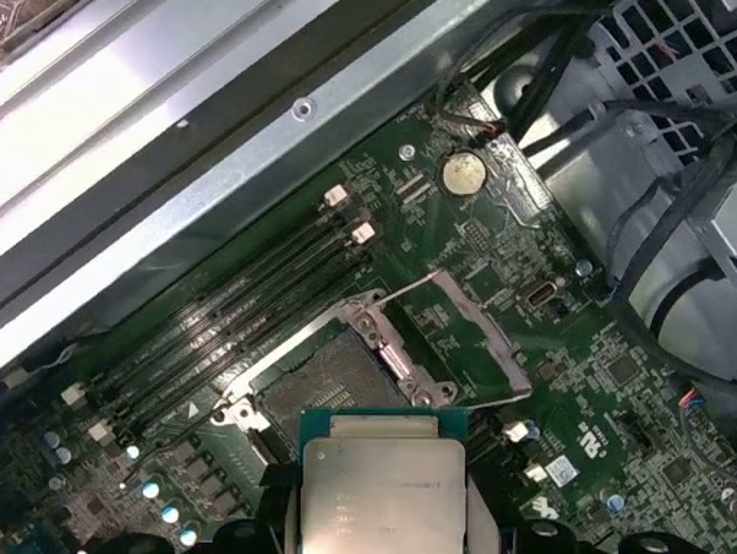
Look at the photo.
* **est. distance the bare socket at pixel <330, 376> to the cpu at pixel <386, 508>:** 5.1 inches
* **depth at the bare socket at pixel <330, 376>:** 10.7 inches
* **the cpu at pixel <386, 508> observed depth:** 5.7 inches
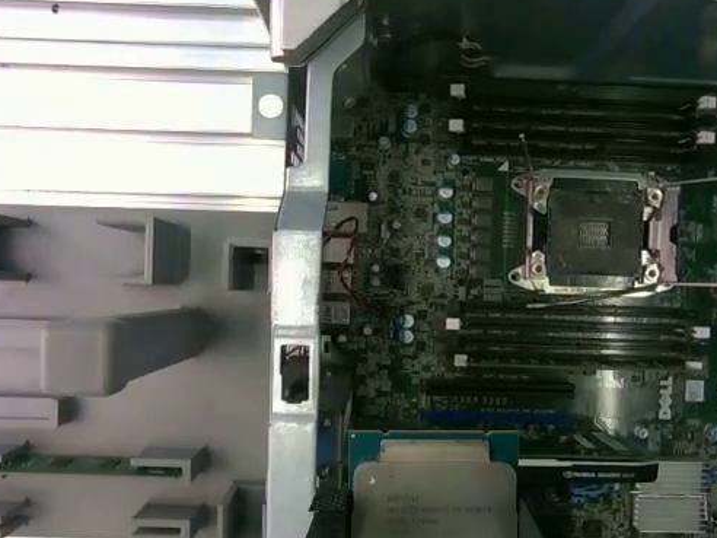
* **est. distance the motherboard at pixel <416, 269> to the surface at <577, 21>:** 6.2 inches
* **depth at the thin green circuit board at pixel <73, 462>:** 14.1 inches
* **the surface at <577, 21> observed depth:** 10.5 inches
